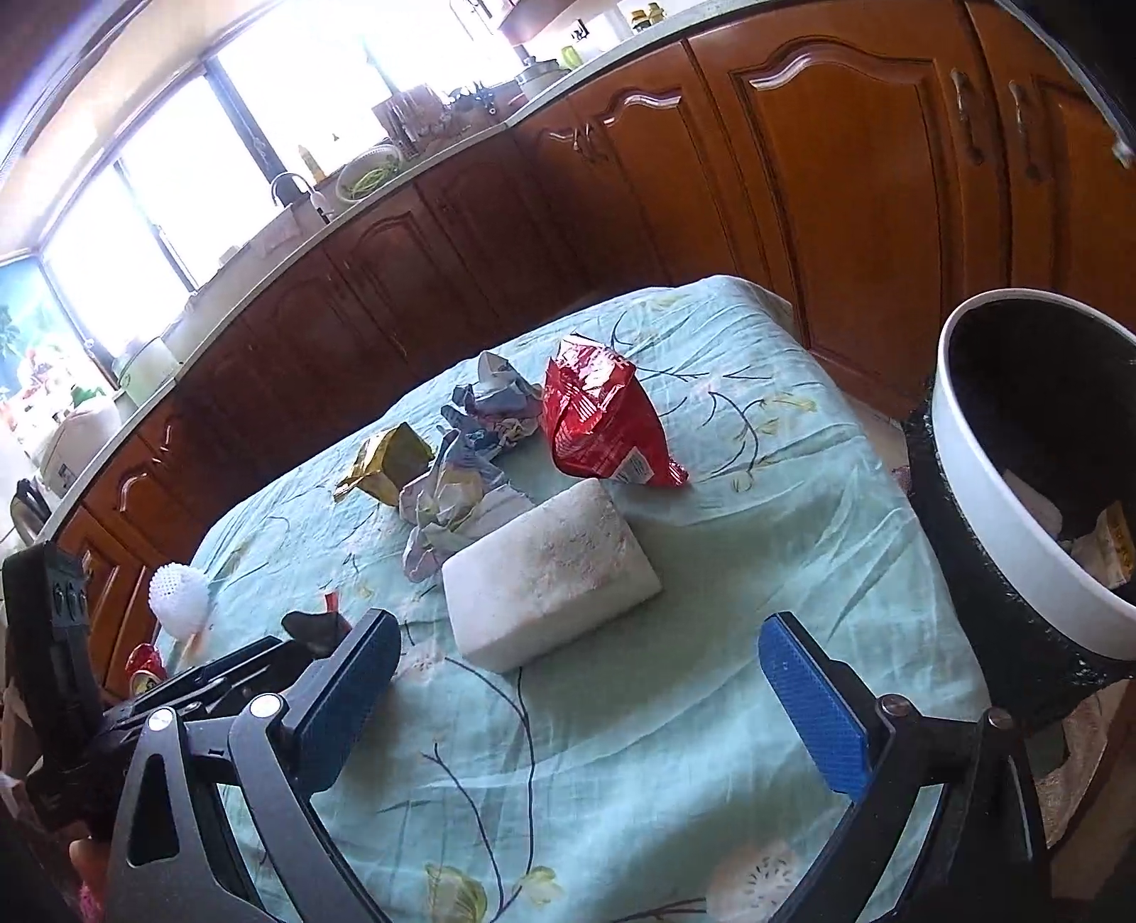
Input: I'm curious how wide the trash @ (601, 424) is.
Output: 4.8 cm.
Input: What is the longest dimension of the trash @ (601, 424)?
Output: 7.4 cm.
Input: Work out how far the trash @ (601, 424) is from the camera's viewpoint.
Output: 16.6 cm.
